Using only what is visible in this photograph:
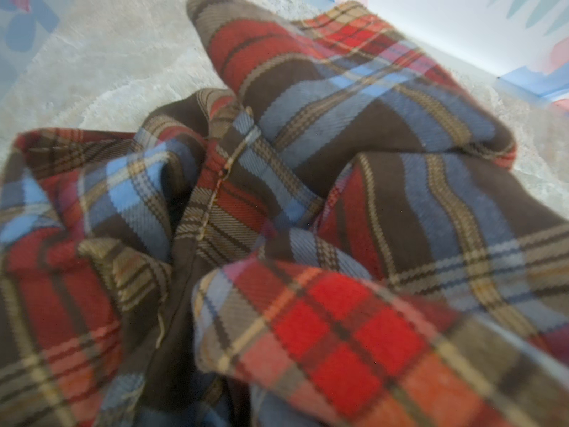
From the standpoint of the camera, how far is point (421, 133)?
0.068 m

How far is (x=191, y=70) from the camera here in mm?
160

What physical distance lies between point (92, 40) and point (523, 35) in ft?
1.020

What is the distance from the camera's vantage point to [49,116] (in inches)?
5.47

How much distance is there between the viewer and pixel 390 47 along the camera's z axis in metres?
0.091

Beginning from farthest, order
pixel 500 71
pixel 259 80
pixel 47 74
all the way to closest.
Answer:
pixel 500 71
pixel 47 74
pixel 259 80

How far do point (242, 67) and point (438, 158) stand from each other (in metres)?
0.060

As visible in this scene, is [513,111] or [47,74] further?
[513,111]

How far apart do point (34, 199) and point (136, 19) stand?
159 millimetres

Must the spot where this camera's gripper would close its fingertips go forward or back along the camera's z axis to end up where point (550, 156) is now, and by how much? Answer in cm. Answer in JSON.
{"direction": "forward", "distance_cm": 9.8}

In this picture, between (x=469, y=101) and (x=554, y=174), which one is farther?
(x=554, y=174)

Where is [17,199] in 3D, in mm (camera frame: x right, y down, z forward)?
(-74, -4, 62)

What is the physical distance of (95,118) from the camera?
143mm

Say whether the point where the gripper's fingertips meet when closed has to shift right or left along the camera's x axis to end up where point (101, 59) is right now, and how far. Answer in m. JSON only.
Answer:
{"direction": "left", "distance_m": 0.114}

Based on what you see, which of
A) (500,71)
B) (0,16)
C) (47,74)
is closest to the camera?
(47,74)

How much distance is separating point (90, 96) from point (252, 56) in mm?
138

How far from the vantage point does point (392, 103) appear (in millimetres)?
70

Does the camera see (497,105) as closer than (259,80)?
No

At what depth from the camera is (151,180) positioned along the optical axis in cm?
7.1

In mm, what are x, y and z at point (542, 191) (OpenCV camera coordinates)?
(187, -15, 183)

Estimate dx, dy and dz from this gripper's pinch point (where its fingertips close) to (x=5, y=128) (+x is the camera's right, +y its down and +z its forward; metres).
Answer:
(-0.159, -0.100, 0.041)

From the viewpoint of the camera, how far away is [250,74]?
0.227ft

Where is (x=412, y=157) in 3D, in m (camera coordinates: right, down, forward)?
(0.035, -0.014, 0.067)

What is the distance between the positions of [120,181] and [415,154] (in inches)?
3.41

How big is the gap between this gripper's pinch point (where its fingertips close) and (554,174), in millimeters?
241

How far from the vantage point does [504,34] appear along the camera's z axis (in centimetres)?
19.6

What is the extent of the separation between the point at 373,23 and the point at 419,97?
4.7cm
